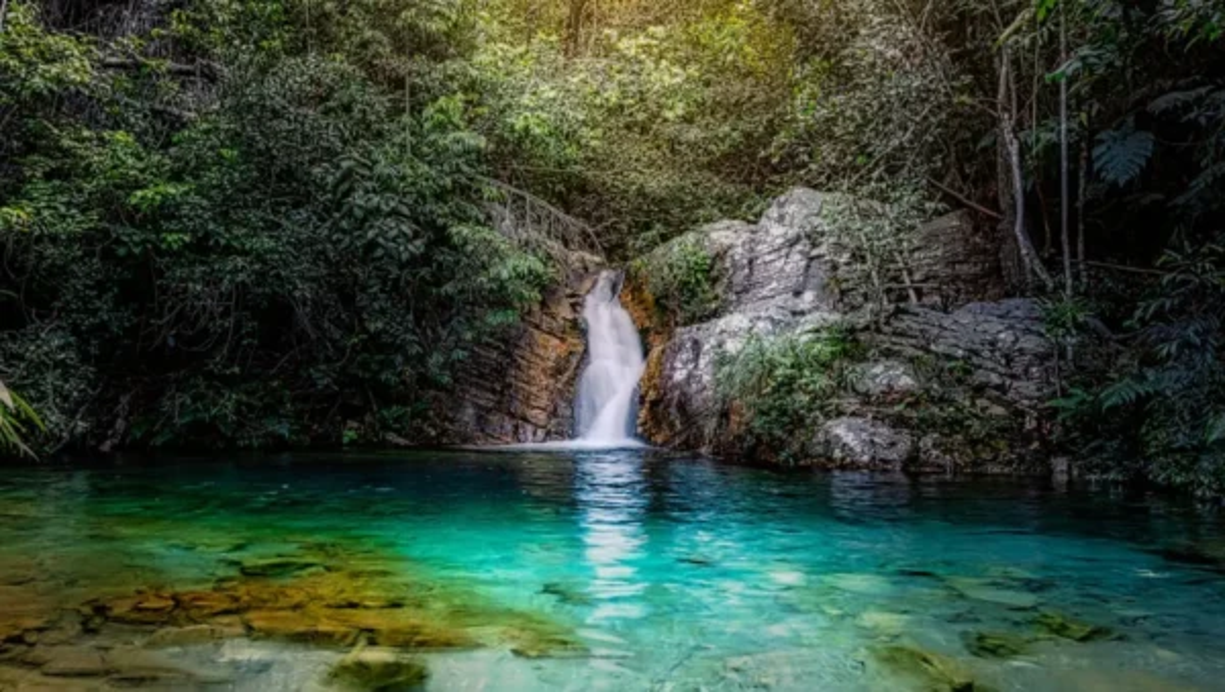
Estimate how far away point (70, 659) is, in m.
2.825
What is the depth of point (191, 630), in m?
3.170
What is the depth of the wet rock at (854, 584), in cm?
411.3
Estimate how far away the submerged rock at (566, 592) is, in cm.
393.8
